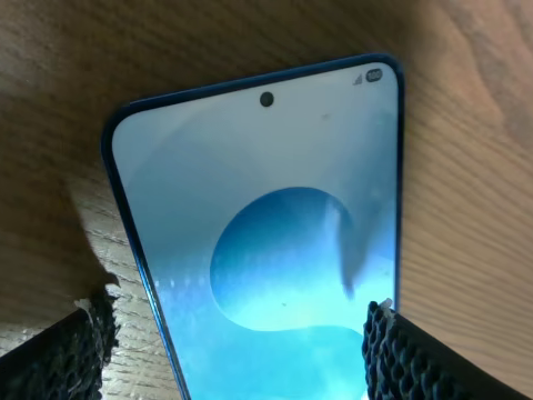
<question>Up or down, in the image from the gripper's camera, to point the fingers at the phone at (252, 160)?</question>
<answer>up</answer>
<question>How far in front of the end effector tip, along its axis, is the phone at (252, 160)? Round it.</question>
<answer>~1 centimeter</answer>
